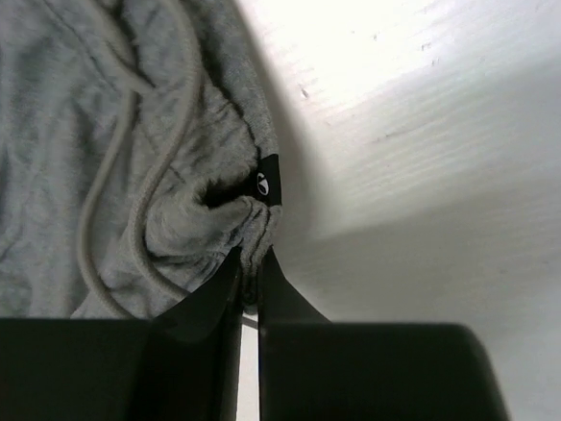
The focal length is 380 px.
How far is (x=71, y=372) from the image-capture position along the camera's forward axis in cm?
3.0

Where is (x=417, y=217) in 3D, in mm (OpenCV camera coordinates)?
(47, 3, 130)

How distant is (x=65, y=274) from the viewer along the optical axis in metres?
0.210

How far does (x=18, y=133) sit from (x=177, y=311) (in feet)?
0.540

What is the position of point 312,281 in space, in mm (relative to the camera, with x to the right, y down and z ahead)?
(13, 30, 159)

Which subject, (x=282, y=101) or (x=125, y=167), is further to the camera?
(x=125, y=167)

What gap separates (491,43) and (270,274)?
3.50 inches

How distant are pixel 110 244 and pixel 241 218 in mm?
90

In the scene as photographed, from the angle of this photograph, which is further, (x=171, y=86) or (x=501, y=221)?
(x=171, y=86)

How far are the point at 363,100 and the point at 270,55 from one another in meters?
0.036

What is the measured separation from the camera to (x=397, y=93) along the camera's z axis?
11.8 cm

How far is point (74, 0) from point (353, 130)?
12.2 centimetres

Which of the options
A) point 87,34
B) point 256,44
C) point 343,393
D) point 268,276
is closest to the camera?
point 343,393

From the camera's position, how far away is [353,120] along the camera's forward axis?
127mm

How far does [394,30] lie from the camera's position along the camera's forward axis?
112 mm

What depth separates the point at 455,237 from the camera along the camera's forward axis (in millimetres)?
128

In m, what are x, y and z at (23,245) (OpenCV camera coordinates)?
(-0.156, 0.021, 0.222)

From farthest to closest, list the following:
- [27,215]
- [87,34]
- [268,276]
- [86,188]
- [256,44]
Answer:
[27,215] → [86,188] → [87,34] → [256,44] → [268,276]

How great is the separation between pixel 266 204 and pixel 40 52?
0.128 m

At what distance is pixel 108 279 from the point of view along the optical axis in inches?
7.37

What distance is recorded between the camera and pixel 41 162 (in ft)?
0.621

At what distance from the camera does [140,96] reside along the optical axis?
0.154m

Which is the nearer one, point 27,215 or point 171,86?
point 171,86
